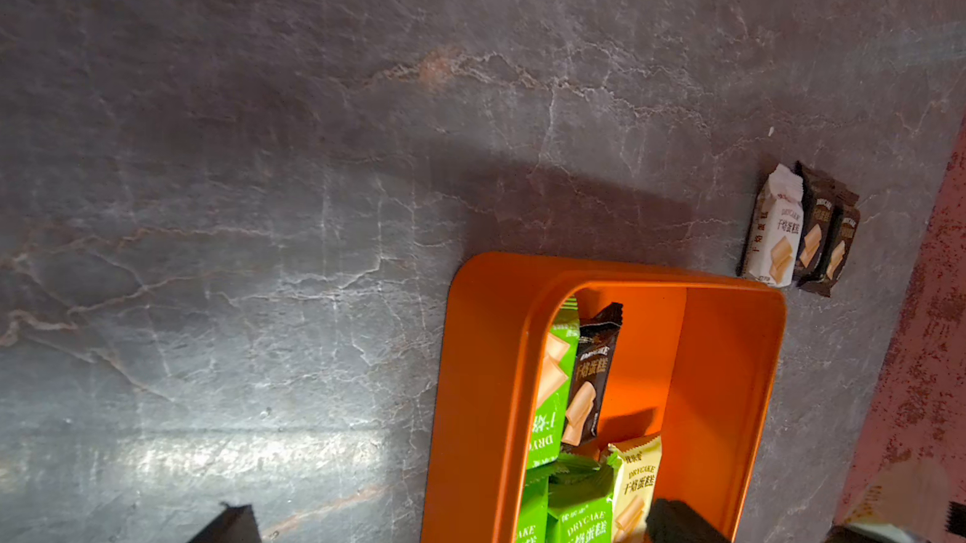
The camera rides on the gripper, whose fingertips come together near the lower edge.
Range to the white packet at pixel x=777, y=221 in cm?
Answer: About 30.2 cm.
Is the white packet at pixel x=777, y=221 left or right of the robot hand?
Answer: Should be right.
